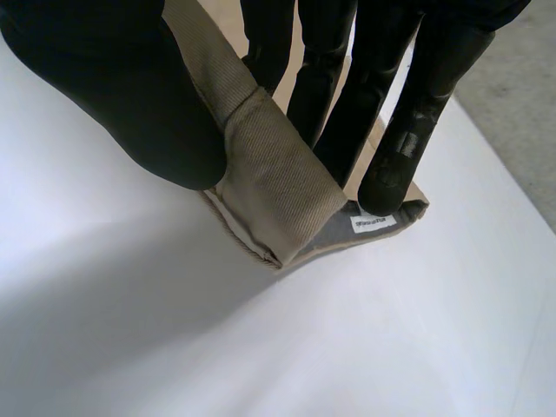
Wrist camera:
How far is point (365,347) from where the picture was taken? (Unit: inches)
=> 11.1 inches
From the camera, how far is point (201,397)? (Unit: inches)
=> 7.9 inches
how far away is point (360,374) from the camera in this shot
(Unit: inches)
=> 10.6 inches
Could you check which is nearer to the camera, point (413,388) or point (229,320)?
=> point (229,320)
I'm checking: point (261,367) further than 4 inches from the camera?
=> yes
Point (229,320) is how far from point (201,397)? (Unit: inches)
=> 1.9 inches
